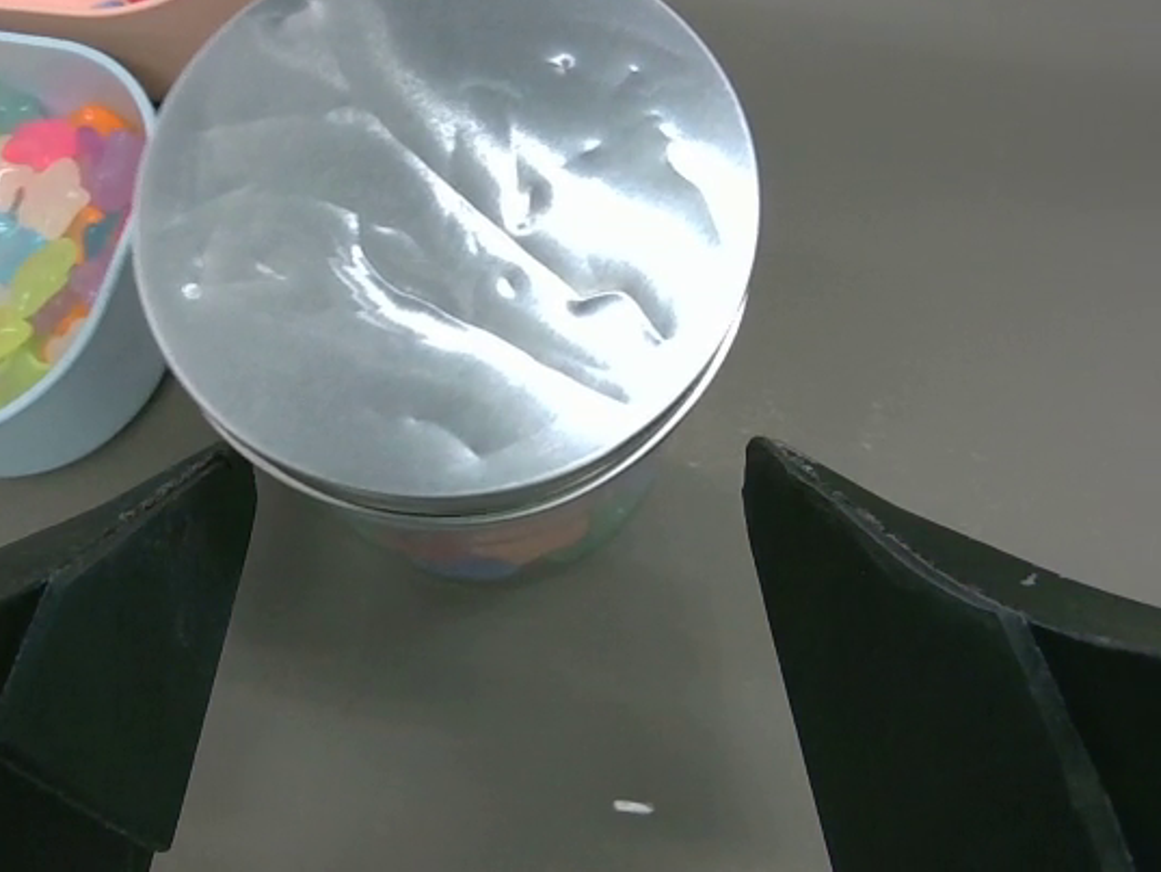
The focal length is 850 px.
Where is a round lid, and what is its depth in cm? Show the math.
Location: (446, 200)
Endpoints: (201, 403), (692, 35)
Apparent span = sqrt((692 - 201)^2 + (403 - 35)^2) = 614 px
Physical span ≈ 8.2 cm
Depth = focal length * physical span / apparent span = 850 * 8.2 / 614 = 11.4 cm
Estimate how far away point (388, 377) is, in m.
0.10
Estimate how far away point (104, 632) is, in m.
0.10
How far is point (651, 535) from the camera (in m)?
0.20
